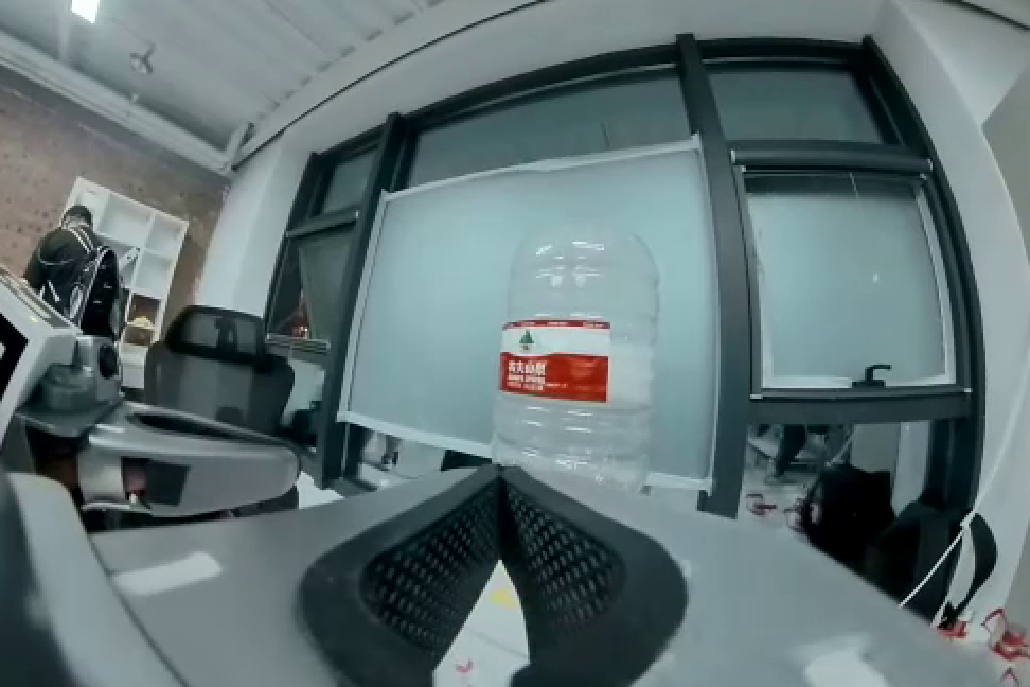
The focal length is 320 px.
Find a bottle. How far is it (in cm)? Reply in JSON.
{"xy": [575, 370], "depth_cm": 37.4}
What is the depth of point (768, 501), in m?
0.746
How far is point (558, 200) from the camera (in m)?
1.220
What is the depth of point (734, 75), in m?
1.043
